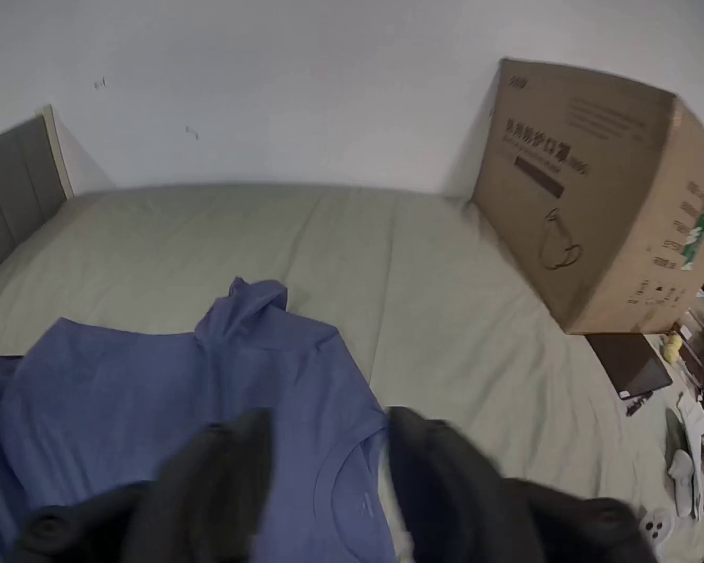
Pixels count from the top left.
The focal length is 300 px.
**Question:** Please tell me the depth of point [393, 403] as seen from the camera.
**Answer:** 361 millimetres

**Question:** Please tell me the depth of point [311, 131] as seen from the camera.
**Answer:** 814 millimetres

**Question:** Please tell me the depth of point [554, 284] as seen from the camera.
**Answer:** 555 millimetres

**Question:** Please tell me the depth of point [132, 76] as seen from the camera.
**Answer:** 609 millimetres

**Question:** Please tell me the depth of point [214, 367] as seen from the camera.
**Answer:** 361 millimetres

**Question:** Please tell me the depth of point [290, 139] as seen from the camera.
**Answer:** 824 millimetres

